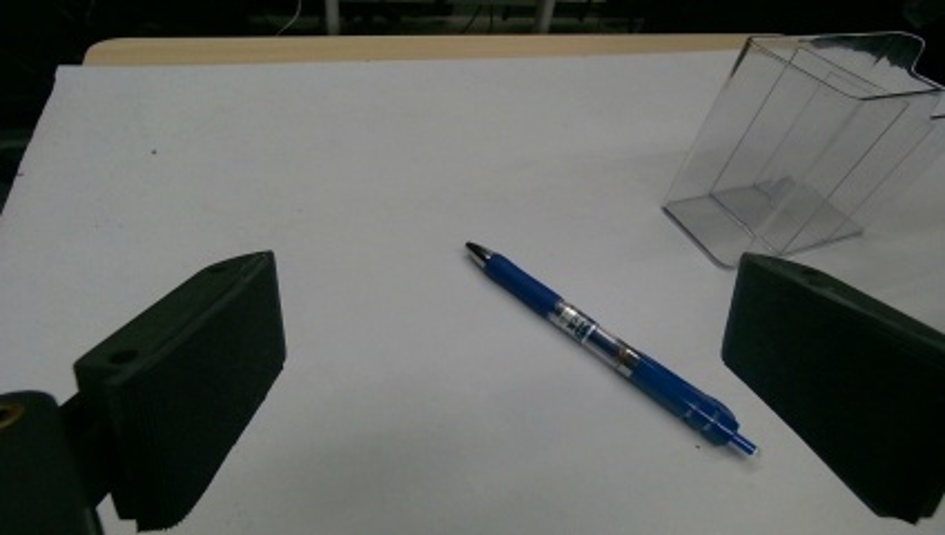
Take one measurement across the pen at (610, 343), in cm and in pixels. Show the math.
Real size ≈ 14.8 cm
Edge pixels: (476, 243), (754, 451)
Size in the image = √((754 - 476)² + (451 - 243)²) = 347 px
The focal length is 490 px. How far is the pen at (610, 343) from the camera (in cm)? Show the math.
Distance = focal length · real size / size in the image = 490 · 14.8 / 347 = 20.9 cm
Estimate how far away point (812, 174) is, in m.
0.221
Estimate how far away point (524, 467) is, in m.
0.177
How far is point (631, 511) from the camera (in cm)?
17.1
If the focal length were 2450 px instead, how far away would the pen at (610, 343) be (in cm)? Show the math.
Distance = focal length · real size / size in the image = 2450 · 14.8 / 347 = 104.5 cm
